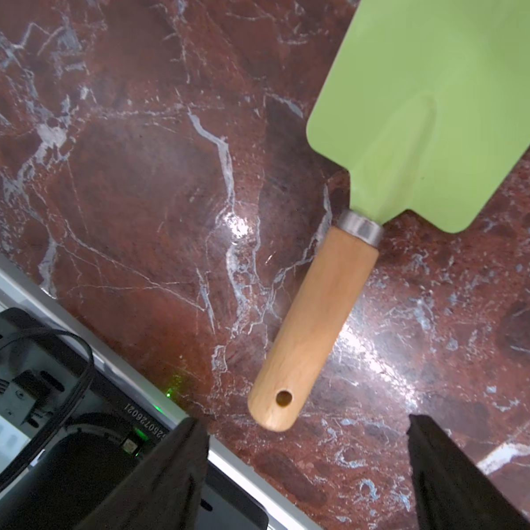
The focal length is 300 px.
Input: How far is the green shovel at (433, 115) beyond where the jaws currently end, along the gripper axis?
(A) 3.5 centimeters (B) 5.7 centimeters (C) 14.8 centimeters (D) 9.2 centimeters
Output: B
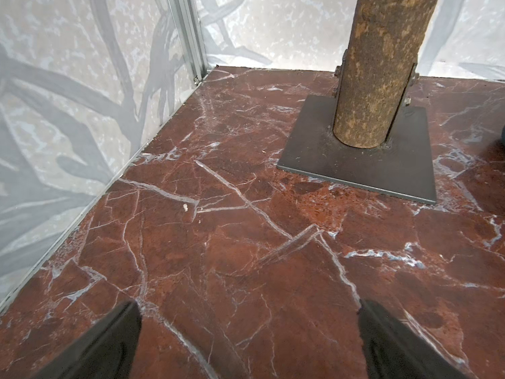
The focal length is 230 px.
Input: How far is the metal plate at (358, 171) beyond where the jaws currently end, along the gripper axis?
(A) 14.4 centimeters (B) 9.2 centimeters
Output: A
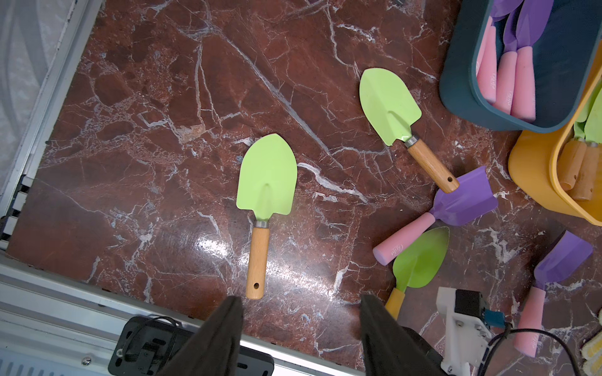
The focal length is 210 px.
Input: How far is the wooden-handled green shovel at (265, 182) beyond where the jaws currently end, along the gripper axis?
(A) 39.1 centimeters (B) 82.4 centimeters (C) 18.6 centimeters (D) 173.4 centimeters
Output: C
